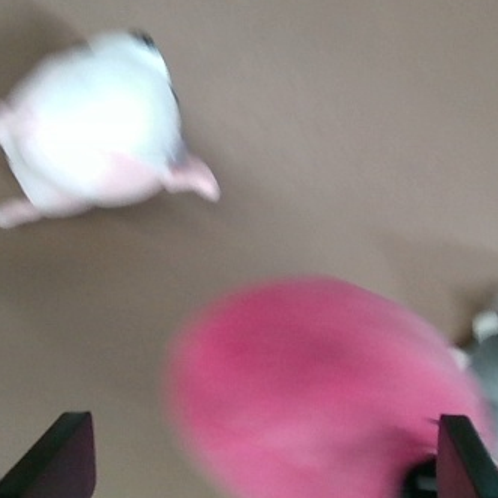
> Move the end effector until it points at the pink toy at column 309, row 385 — how far in each direction, sideways and vertical (cm)?
right by 1.3 cm; up by 0.1 cm
> Would the gripper still be short of the pink toy at column 309, row 385 after advancing 7 cm in the direction it points?
A) No
B) Yes
A) No
